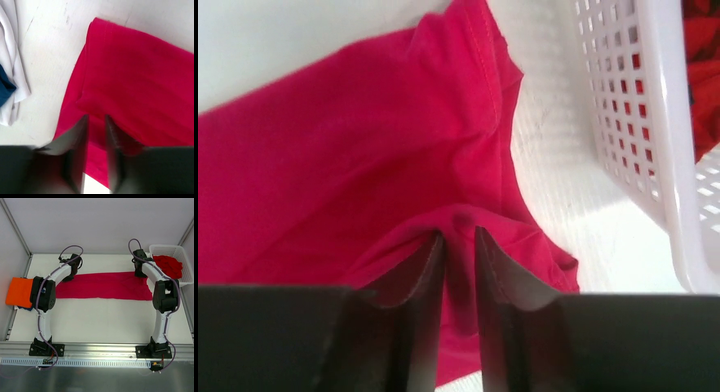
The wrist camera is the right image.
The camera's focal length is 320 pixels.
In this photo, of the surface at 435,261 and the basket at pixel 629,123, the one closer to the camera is the surface at 435,261.
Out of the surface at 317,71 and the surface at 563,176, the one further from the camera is the surface at 563,176.
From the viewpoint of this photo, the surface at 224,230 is 18.6 centimetres away.
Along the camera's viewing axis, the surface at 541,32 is 19.6 centimetres out.
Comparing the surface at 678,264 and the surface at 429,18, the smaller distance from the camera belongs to the surface at 678,264.
